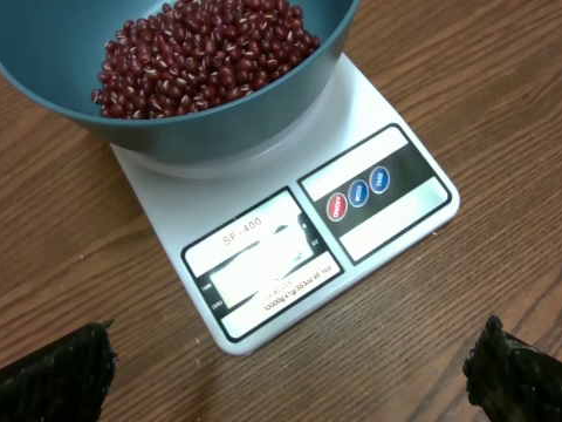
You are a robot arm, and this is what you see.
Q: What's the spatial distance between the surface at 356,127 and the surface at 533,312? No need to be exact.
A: Going straight from the surface at 356,127 to the surface at 533,312 covers 14 cm.
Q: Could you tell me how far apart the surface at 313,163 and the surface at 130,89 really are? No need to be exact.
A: The straight-line distance between the surface at 313,163 and the surface at 130,89 is 10 cm.
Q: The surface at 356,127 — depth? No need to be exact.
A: The distance between the lens and the surface at 356,127 is 22 cm.
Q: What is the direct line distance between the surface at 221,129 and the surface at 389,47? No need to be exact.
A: A straight line from the surface at 221,129 to the surface at 389,47 would be 17 cm long.
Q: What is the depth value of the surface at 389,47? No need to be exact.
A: In this image, the depth of the surface at 389,47 is roughly 27 cm.
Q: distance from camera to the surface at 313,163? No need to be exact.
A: The surface at 313,163 sits 21 cm from the camera.
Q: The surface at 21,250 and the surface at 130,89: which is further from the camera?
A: Of the surface at 21,250 and the surface at 130,89, the more distant from the viewpoint is the surface at 21,250.
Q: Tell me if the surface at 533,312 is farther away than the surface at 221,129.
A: yes
